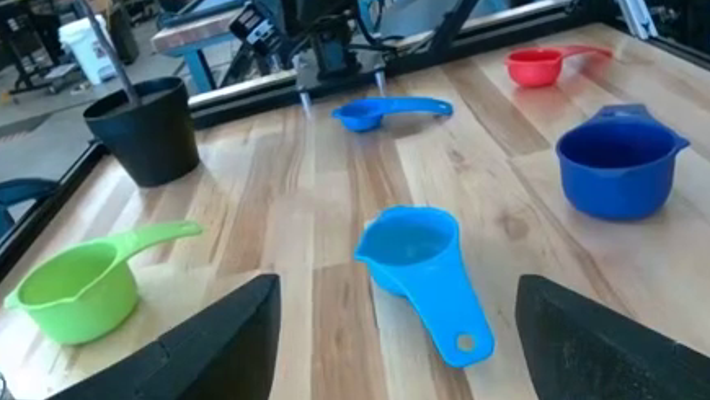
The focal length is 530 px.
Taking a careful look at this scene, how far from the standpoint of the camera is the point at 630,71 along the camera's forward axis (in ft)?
1.833

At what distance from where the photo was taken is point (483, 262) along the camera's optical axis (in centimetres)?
36.0

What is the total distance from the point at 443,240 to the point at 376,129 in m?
0.271

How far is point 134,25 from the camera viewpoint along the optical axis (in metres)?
4.522

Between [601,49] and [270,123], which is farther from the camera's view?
[270,123]

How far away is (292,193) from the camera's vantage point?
517mm

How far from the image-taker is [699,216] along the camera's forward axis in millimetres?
343

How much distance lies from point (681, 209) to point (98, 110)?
595 mm

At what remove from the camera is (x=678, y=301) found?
0.290 meters

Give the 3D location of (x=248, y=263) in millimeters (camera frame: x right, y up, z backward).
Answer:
(-87, -52, -434)

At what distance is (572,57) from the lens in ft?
2.080

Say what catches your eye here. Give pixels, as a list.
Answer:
- light blue cup [420,260]

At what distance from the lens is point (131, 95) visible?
1.951 feet

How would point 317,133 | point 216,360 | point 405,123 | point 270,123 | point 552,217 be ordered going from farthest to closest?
point 270,123, point 317,133, point 405,123, point 552,217, point 216,360

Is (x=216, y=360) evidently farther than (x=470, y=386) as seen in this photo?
No

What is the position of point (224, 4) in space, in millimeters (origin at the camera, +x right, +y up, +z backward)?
(-462, 693, -1881)

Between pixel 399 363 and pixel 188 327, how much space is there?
243mm
